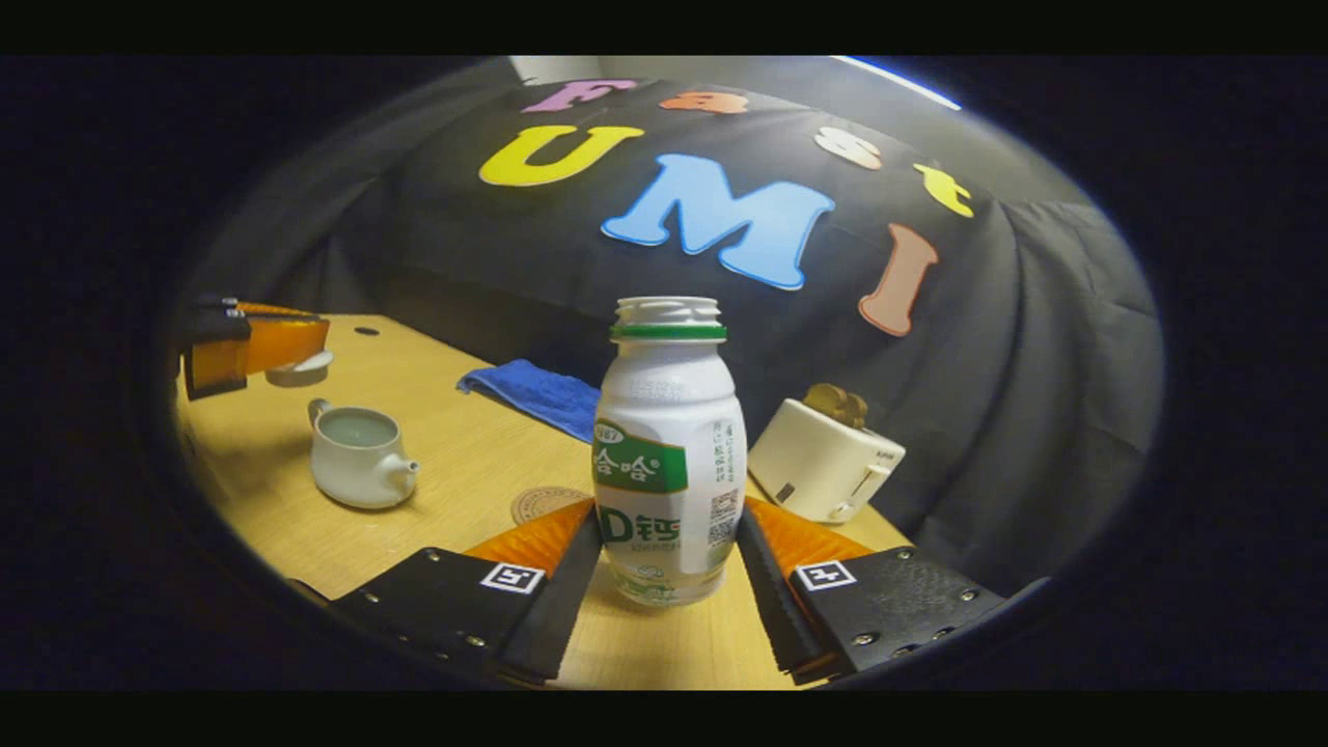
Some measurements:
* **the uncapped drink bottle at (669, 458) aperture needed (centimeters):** 5.4
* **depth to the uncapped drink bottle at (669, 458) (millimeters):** 104
